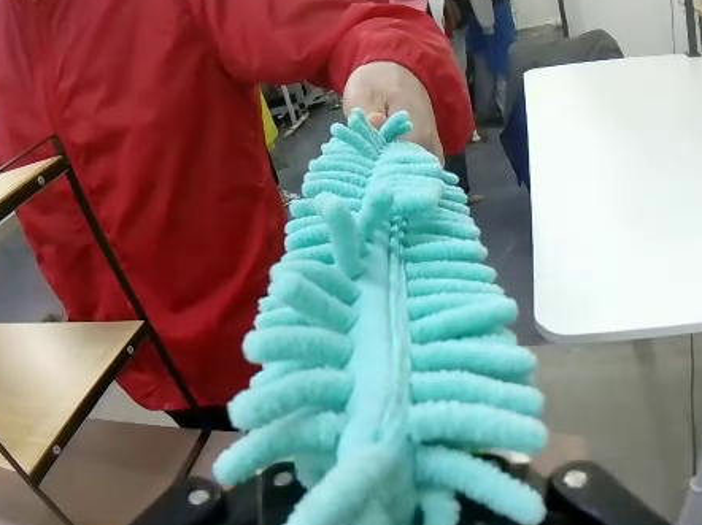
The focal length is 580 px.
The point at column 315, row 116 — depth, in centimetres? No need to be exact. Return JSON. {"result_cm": 461}
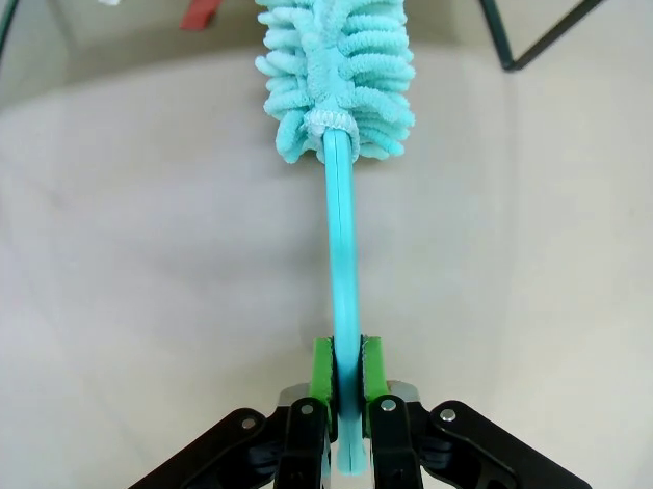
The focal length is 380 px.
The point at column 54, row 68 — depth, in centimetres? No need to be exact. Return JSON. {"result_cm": 20}
